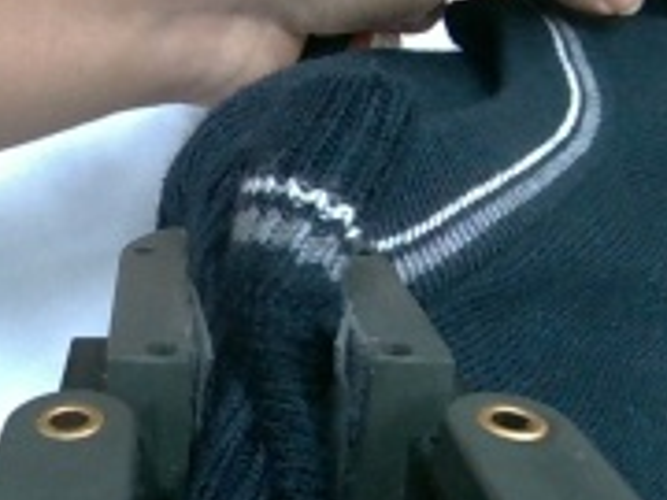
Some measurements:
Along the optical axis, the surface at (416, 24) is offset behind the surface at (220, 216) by 106 mm.
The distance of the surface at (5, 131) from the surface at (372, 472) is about 105 mm.
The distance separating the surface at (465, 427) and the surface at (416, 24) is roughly 165 mm.
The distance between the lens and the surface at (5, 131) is 150 mm.
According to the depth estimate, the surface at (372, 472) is 85 mm from the camera.
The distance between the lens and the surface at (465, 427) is 76 mm.
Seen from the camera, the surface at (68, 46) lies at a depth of 146 mm.
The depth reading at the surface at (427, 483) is 80 mm.
